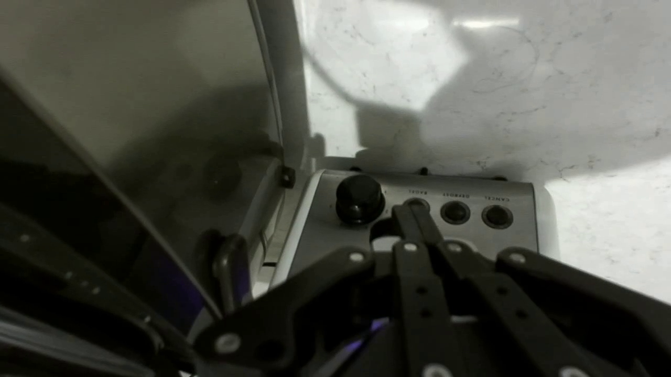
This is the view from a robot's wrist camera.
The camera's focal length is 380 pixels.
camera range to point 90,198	0.09 meters
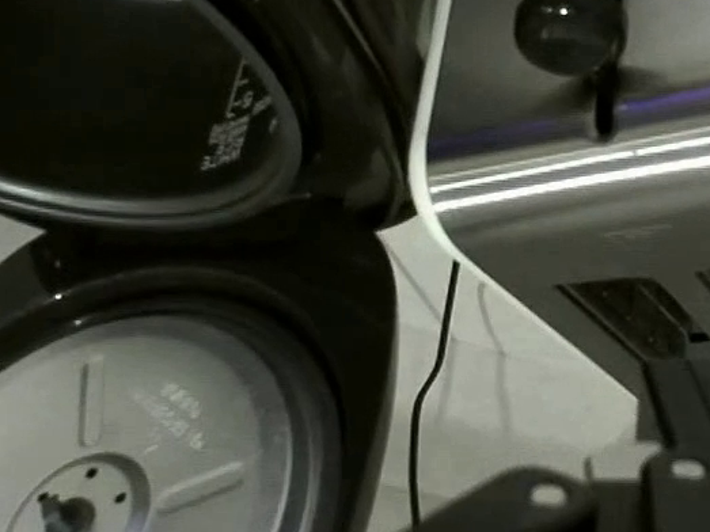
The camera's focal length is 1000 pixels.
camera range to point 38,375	0.43 meters
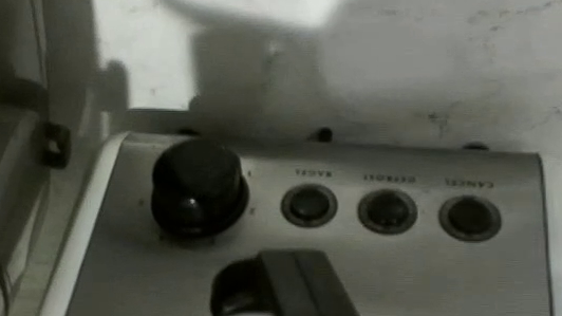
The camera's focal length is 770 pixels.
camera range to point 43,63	0.21 meters
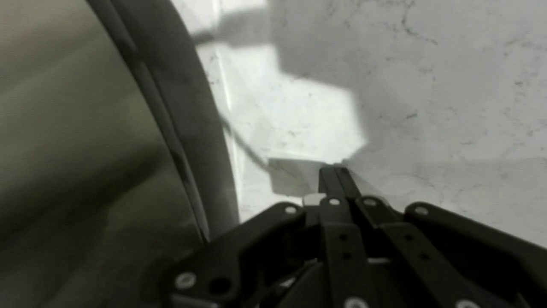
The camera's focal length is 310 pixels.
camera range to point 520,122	0.13 meters
